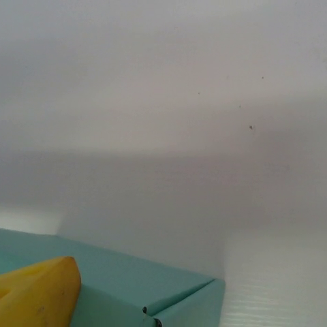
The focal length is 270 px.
need to line up on the box @ (136, 286), how much each way
Answer in a sentence.
You'd go 2.9 centimetres to the left and 2.9 centimetres down.

I need the approach-axis distance from the fingertips to the box @ (136, 286). Tell me briefly.
Estimated 1.4 centimetres.

